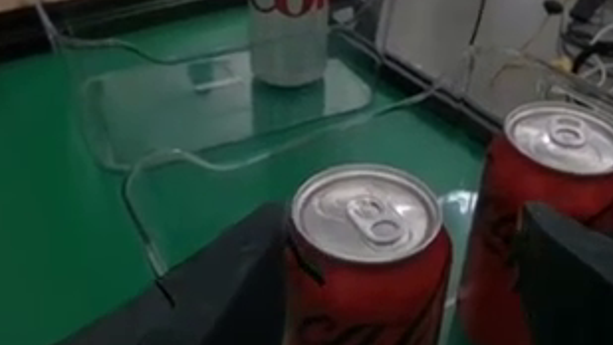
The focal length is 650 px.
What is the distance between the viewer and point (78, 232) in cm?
41.7

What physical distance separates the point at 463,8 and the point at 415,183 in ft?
8.740

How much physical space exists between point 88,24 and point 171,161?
0.250 m

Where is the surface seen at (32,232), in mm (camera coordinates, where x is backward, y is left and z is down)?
(-417, 172, 37)

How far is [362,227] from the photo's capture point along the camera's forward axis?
229 millimetres

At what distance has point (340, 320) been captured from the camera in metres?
0.224

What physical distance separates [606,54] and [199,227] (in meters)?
2.254

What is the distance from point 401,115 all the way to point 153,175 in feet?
0.666

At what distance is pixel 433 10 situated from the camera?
2.708 meters

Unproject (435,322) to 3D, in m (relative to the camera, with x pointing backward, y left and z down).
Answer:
(-0.243, -0.048, 0.055)

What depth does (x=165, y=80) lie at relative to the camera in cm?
56.5

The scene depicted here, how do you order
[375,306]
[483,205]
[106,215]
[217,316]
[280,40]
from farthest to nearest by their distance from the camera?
[280,40] → [106,215] → [483,205] → [375,306] → [217,316]

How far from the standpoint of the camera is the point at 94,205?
43.8 centimetres

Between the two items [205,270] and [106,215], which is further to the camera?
[106,215]

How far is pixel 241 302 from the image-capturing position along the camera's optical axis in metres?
0.075

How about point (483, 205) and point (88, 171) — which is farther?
point (88, 171)

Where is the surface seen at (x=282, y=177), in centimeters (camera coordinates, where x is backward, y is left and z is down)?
(-46.3, 1.6, 0.3)

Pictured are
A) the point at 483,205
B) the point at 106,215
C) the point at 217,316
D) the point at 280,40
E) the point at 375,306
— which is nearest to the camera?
the point at 217,316

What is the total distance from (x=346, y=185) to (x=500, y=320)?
0.119 meters

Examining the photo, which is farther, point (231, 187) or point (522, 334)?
point (231, 187)

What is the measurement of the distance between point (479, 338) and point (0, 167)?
344 mm

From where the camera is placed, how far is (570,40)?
235.5 centimetres

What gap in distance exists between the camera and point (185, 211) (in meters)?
0.433
